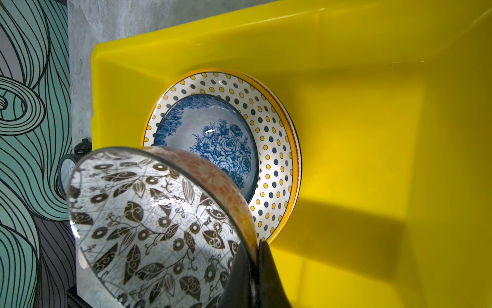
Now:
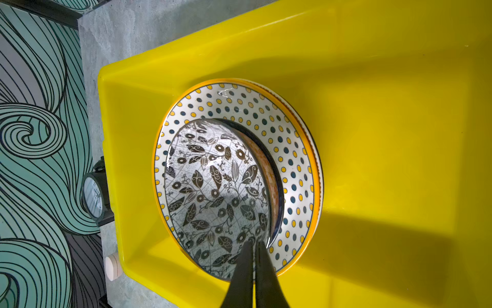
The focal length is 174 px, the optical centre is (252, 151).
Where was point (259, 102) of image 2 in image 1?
[249, 93]
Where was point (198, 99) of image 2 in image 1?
[192, 86]
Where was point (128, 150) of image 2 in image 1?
[117, 130]
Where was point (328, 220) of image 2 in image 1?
[304, 206]
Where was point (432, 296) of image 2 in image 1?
[386, 273]
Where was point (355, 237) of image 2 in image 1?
[326, 222]
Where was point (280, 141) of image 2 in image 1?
[266, 130]
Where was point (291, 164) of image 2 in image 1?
[275, 152]
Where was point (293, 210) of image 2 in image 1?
[274, 193]
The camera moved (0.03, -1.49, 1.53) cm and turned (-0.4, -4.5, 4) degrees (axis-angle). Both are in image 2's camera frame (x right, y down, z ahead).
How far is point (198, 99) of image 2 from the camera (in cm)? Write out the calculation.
Same point in image 1: (192, 86)
Lens distortion: small
Without the rotation = (192, 86) rotated by (0.4, 4.5, -4) degrees = (202, 90)
Parallax in y = 90 - 99 = -9 px, too small to triangulate
Depth by eye ≈ 19.7 cm
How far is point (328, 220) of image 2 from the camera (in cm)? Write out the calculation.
Same point in image 1: (304, 206)
Lens distortion: small
Without the rotation = (304, 206) rotated by (0.4, 4.5, -4) degrees = (323, 202)
Parallax in y = 202 - 220 = -18 px
Pixels from centre = 202 - 151 = 51 px
Depth = (focal length * move down - pixels from centre * move ahead) / parallax = (174 * (-1.49) - 51 * 1.53) / (-18) = (-259.26 - 78.03) / (-18) = -337.29 / (-18) = 18.7 cm
